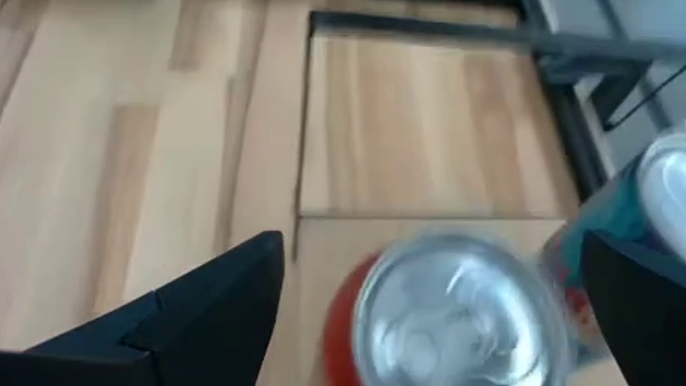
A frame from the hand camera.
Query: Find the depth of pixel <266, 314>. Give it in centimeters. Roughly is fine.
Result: 10
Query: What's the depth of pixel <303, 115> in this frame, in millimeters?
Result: 353
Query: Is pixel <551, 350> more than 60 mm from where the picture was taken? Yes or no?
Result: yes
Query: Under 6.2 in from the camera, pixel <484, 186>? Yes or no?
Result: no
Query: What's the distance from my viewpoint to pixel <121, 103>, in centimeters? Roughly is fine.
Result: 34
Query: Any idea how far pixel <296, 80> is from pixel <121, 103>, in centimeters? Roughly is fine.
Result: 12
